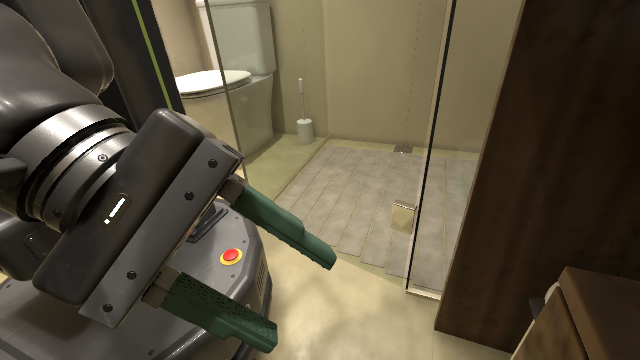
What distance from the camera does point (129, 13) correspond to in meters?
0.451

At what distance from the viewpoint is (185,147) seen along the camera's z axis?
0.139 metres

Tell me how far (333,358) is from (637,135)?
0.680m

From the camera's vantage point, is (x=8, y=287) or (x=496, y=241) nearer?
(x=496, y=241)

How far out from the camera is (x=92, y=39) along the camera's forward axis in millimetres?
201

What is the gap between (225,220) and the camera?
0.719 metres

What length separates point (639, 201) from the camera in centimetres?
39.4

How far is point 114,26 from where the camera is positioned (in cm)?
44.2

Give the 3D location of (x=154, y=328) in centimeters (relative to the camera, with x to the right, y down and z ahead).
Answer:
(-28.6, 25.6, 47.5)

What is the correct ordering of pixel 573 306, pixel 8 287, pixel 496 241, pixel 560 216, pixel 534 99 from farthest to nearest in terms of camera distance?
pixel 8 287, pixel 496 241, pixel 560 216, pixel 534 99, pixel 573 306

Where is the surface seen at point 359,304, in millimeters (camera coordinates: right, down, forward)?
(110, 347, 767)

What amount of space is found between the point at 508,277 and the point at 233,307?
1.858ft

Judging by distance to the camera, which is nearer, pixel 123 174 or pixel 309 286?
pixel 123 174

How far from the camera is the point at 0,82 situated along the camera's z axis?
123mm

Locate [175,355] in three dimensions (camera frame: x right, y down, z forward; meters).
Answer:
(-0.230, 0.280, 0.439)

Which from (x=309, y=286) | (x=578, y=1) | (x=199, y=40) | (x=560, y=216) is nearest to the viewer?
(x=578, y=1)

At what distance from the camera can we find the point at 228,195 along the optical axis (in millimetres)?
155

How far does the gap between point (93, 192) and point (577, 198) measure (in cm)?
58.1

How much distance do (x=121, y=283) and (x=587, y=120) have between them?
532 mm

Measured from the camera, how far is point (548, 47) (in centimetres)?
34.7

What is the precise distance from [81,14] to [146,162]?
0.498 ft

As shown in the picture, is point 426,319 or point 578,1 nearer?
point 578,1

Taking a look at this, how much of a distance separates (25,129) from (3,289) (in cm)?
72.4
